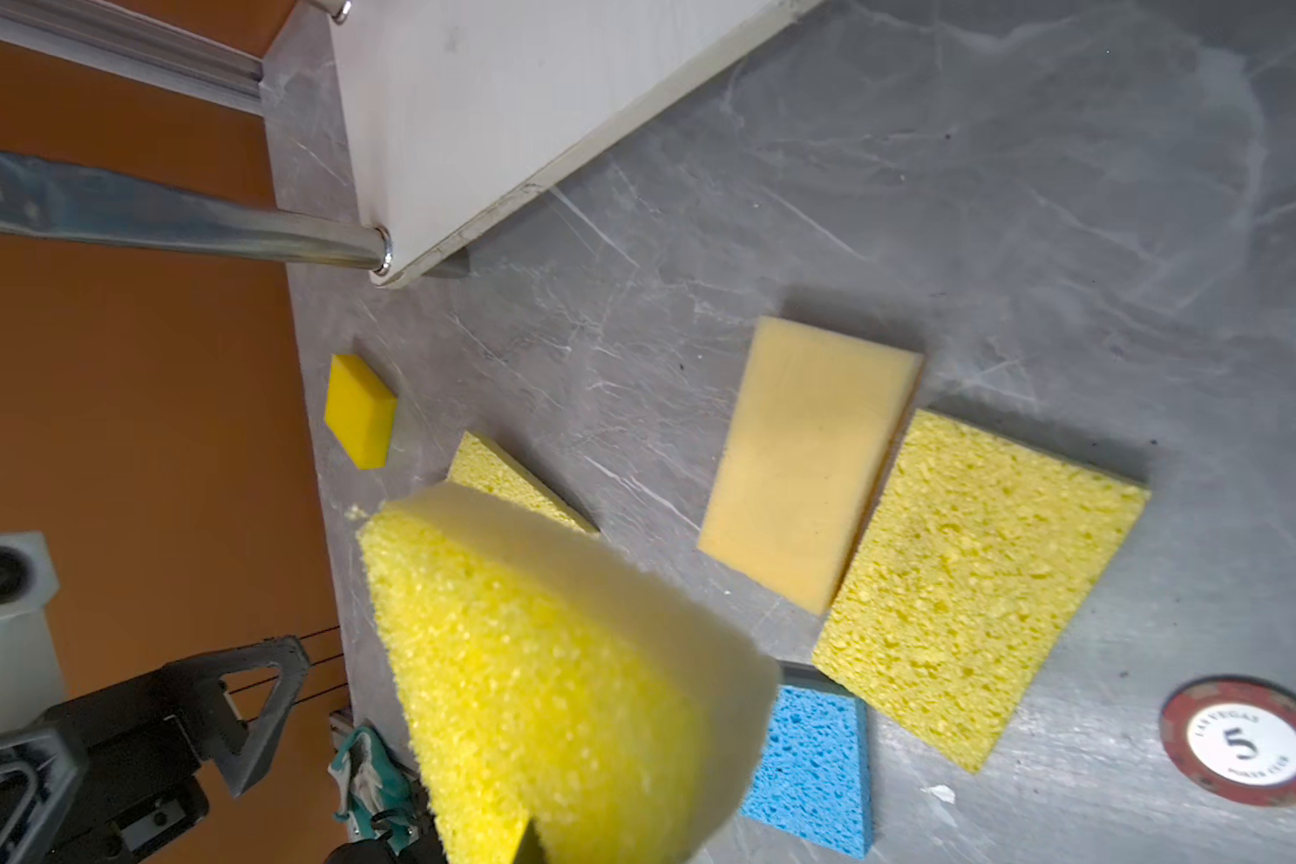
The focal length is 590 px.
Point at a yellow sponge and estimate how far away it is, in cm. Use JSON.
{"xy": [994, 534], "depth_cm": 22.4}
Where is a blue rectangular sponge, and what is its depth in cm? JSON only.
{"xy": [809, 796], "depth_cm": 29.4}
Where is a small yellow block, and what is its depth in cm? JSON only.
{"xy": [361, 404], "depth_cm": 53.6}
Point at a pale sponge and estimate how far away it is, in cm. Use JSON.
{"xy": [500, 640], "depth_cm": 7.9}
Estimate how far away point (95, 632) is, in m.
0.594
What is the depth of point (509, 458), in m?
0.415
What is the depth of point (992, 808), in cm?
25.1
